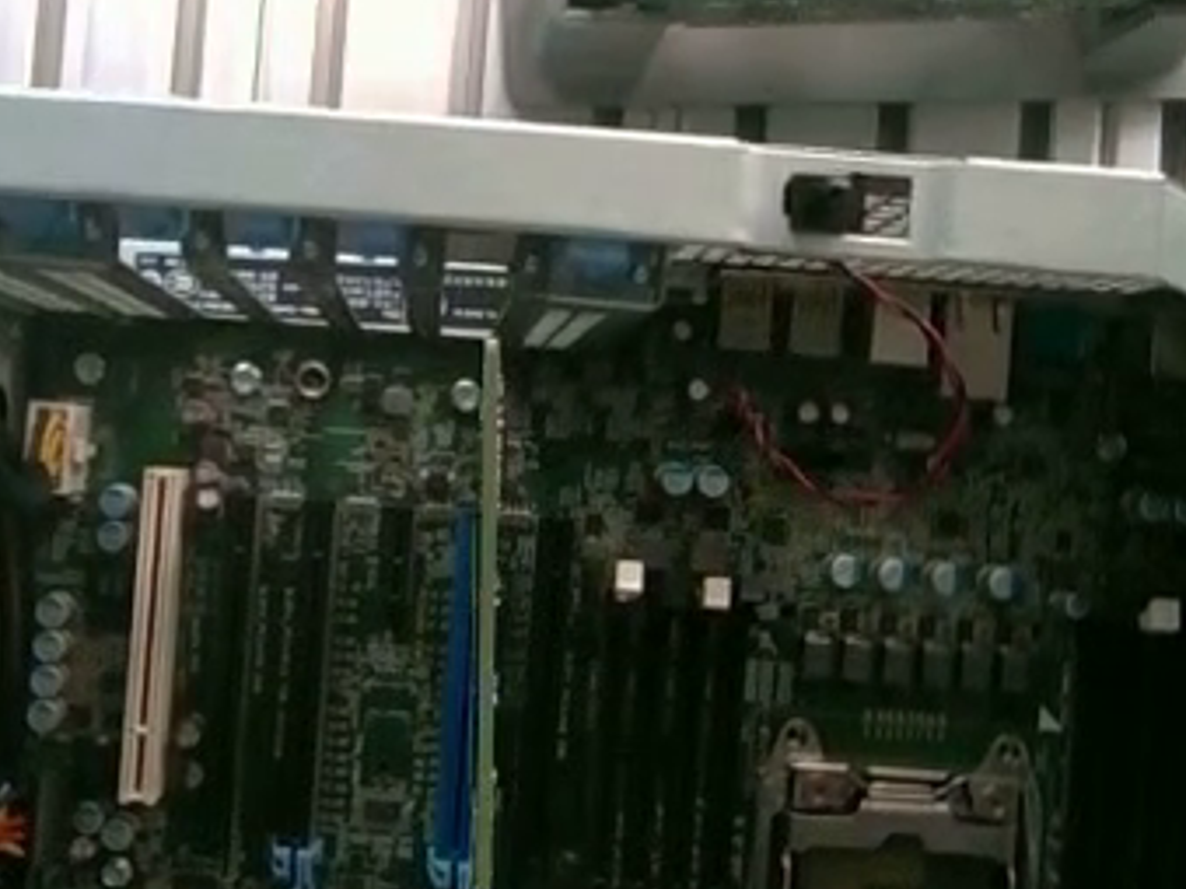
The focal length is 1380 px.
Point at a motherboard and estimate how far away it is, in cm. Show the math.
Pixel: (820, 519)
Endpoints: (31, 664), (1101, 700)
Size in pixels = √((1101 − 31)² + (700 − 664)²) = 1071 px
True size ≈ 28.1 cm
Distance = focal length × true size / size in pixels = 1380 × 28.1 / 1071 = 36.2 cm
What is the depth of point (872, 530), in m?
0.363
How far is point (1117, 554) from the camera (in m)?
0.361
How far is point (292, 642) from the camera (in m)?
0.364
